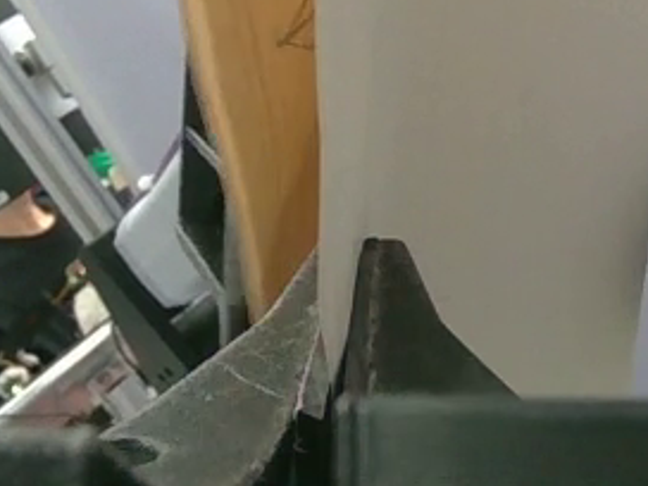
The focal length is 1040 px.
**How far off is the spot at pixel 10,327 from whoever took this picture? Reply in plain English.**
Close to 166.3cm.

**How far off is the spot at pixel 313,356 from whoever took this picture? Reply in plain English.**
Close to 10.0cm.

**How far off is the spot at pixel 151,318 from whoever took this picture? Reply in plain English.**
Close to 56.0cm.

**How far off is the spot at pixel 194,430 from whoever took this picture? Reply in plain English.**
Close to 8.2cm.

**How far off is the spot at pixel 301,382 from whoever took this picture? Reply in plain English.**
Close to 9.3cm.

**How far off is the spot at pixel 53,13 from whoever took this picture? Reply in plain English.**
Close to 92.4cm.

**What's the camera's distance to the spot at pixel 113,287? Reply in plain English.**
Roughly 56.0cm.

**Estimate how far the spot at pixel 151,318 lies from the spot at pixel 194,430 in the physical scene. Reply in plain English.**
roughly 48.5cm

